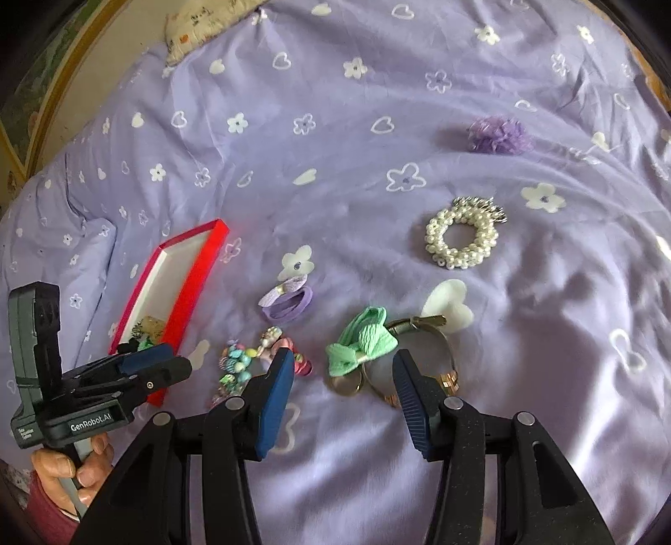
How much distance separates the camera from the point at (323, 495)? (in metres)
Roughly 0.113 m from the viewpoint.
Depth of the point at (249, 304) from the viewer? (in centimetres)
It's roughly 25.0 cm from the lens.
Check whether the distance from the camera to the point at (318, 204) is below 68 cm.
Yes
